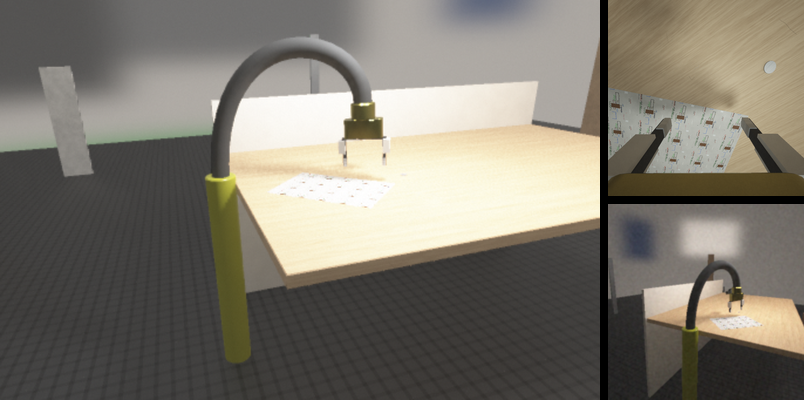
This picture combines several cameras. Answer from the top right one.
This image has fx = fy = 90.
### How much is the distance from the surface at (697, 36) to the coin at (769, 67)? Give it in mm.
129 millimetres

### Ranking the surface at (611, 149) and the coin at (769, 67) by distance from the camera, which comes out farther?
the surface at (611, 149)

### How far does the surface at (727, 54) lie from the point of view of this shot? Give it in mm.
146 millimetres

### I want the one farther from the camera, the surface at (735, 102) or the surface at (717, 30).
the surface at (735, 102)

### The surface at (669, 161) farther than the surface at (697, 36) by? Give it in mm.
76 millimetres

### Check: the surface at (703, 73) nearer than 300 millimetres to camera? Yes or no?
yes

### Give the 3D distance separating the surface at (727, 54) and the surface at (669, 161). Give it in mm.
259 millimetres

